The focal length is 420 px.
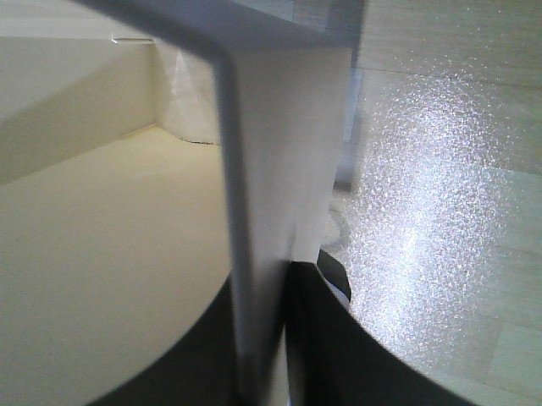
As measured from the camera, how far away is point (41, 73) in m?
0.401

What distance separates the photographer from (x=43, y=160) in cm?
45.2

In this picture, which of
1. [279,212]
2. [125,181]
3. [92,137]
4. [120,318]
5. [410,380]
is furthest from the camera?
[92,137]

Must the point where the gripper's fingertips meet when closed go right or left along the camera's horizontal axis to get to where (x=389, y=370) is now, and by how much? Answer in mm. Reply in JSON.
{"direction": "right", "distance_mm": 19}

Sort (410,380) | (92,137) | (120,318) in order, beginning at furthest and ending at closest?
(92,137) > (120,318) > (410,380)

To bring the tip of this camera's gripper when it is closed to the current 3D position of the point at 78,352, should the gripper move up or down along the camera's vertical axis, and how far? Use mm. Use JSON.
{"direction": "down", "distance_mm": 52}

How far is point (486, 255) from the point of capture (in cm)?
65.6

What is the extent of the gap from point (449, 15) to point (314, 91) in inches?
22.13

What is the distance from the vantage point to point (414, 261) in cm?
68.6

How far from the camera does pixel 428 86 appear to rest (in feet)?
2.038

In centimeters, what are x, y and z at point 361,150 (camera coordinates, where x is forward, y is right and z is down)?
(67.0, 14.2, -6.1)

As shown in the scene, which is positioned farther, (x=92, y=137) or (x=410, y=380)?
(x=92, y=137)

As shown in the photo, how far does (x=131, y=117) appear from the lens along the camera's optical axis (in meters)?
0.556

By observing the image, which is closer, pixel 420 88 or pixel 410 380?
pixel 410 380

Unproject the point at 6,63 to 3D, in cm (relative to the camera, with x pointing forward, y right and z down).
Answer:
(36.8, -23.4, -11.0)

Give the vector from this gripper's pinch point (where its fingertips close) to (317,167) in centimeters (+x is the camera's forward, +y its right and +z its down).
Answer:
(4.9, 1.8, -3.9)

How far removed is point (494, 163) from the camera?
618 millimetres

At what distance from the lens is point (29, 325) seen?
0.221 metres

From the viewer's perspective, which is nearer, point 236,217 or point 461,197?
point 236,217

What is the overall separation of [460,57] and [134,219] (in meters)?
0.507

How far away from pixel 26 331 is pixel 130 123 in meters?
0.382

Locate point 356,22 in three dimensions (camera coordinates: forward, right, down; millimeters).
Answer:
(629, 126, -250)

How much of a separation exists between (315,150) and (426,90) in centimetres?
53.3

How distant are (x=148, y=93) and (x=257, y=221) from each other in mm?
571

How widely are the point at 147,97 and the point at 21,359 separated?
450 mm

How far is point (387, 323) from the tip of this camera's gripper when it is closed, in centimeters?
66.8

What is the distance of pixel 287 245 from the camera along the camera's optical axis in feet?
0.372
